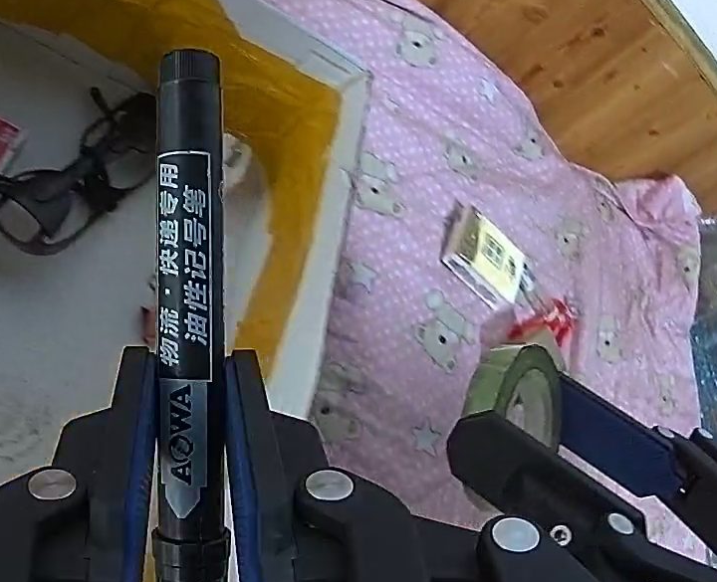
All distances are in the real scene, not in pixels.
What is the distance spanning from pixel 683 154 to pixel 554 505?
2.300ft

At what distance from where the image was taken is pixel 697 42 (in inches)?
21.66

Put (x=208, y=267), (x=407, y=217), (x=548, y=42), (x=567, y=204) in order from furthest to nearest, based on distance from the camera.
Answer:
1. (x=567, y=204)
2. (x=548, y=42)
3. (x=407, y=217)
4. (x=208, y=267)

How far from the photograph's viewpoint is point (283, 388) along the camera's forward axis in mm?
255

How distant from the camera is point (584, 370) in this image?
1.940ft

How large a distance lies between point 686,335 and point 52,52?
813mm

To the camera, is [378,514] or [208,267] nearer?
[378,514]

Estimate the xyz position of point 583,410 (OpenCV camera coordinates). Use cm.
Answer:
(7.3, 3.8, 18.4)

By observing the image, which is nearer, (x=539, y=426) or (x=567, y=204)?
(x=539, y=426)

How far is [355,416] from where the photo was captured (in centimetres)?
40.6

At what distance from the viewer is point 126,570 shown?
0.223ft

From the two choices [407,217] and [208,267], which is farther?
[407,217]

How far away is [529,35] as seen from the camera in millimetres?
582

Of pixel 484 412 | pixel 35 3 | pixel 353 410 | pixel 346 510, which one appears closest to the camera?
pixel 346 510

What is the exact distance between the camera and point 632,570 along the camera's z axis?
10.9 centimetres

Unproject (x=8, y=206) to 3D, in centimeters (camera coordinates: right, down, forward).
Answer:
(-17.9, -4.1, 27.5)

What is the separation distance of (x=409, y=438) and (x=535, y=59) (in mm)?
416

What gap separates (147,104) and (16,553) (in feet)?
1.12

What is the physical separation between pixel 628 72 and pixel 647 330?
0.31m

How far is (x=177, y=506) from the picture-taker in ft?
0.36

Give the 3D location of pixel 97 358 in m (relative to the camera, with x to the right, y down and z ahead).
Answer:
(-0.139, 0.039, 0.308)

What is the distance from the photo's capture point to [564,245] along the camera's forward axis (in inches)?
25.71

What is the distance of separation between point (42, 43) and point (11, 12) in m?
0.03
